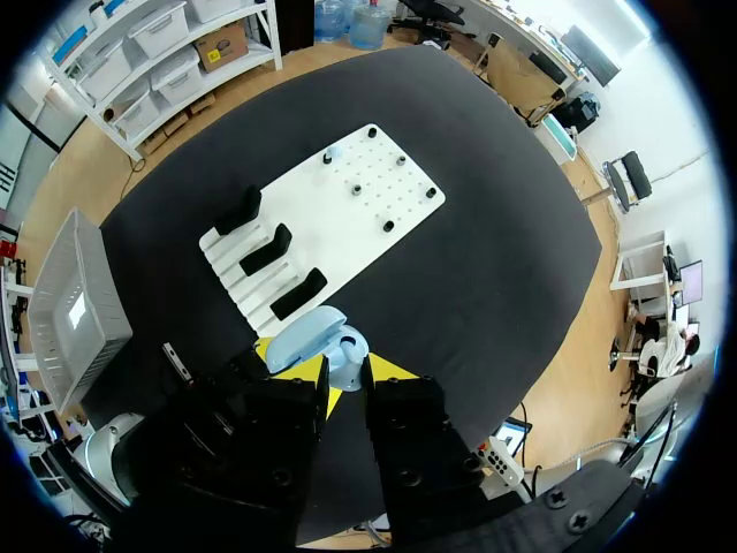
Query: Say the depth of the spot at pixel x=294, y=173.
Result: 29.1cm
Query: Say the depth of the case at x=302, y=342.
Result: 11.8cm
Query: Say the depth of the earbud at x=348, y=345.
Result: 12.4cm
